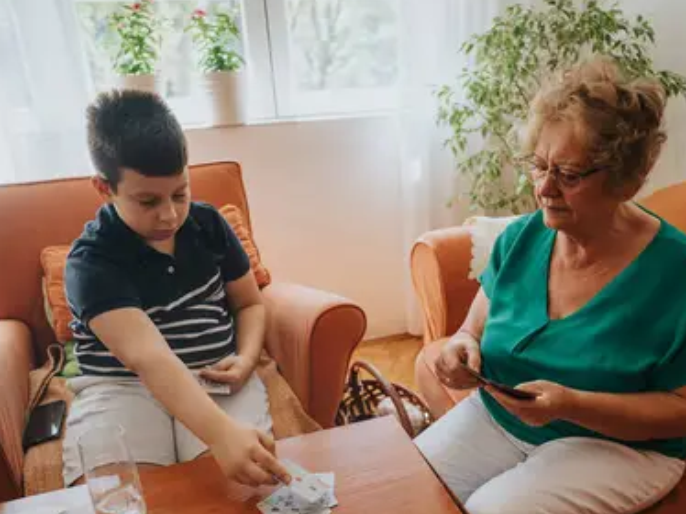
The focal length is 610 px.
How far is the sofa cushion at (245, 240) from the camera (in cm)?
180.8
